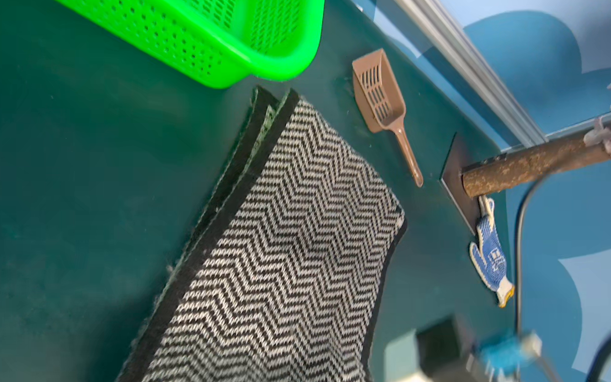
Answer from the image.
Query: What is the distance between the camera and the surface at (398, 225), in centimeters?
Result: 42.9 cm.
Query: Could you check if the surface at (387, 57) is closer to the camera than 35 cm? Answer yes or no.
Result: No.
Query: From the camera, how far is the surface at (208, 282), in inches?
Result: 9.6 in.
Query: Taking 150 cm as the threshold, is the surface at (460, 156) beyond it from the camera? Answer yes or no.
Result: No.
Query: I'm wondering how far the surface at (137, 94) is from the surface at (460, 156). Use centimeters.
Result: 56.5 cm.
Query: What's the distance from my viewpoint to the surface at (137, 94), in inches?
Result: 10.0 in.
